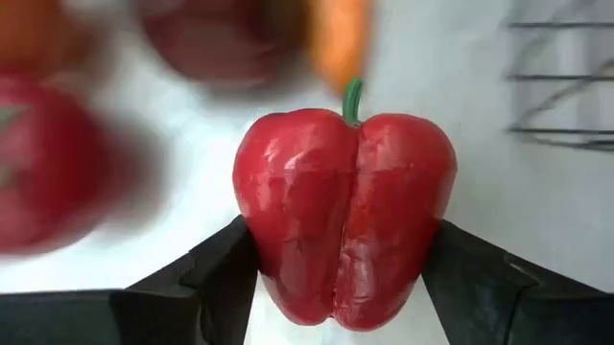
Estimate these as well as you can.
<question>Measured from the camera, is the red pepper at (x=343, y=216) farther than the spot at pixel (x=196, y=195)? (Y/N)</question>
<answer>N</answer>
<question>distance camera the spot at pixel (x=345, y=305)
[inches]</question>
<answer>3.5</answer>
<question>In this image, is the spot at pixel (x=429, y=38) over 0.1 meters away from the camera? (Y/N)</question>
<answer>Y</answer>
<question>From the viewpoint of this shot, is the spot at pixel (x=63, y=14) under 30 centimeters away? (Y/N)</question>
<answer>Y</answer>
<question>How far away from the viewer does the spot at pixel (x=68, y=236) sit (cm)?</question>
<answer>11.2</answer>
